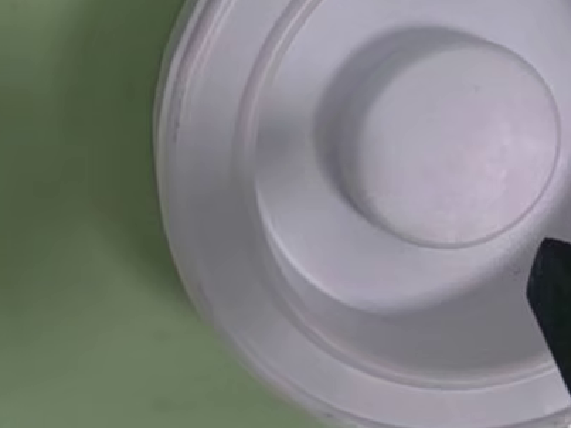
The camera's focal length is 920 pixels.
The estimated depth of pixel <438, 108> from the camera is 16.8 centimetres.
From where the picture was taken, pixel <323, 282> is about 17.3 centimetres away.
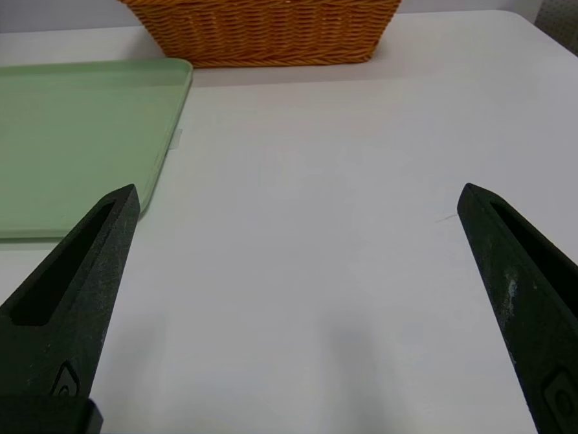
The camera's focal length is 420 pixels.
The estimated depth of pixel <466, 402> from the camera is 18.4 centimetres.
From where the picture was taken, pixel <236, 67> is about 45.3 centimetres away.
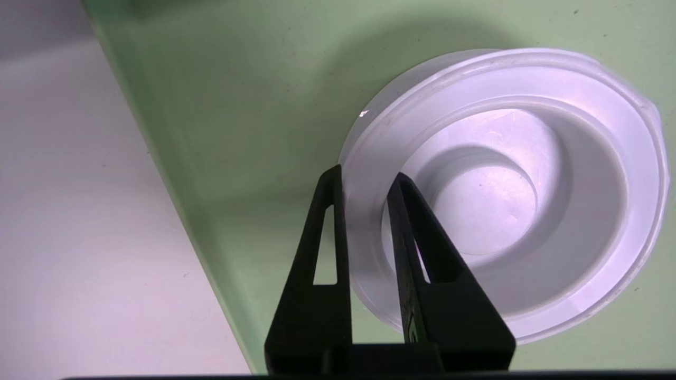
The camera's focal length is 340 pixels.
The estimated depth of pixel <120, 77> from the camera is 11.8 centimetres.
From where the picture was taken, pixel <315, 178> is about 13.0 centimetres away.
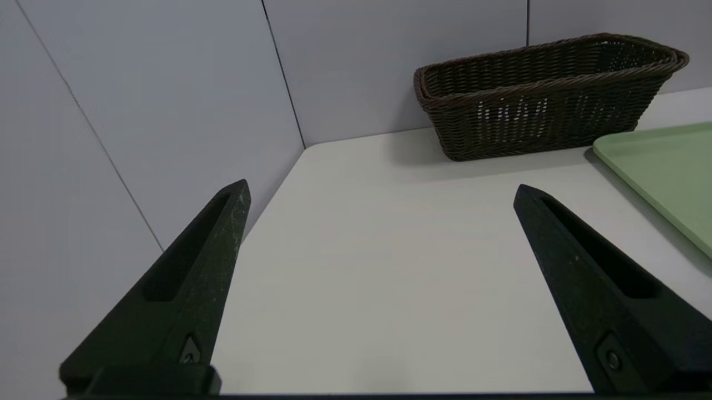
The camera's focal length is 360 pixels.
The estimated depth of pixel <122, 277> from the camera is 28.4 centimetres.
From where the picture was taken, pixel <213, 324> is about 8.7 centimetres away.
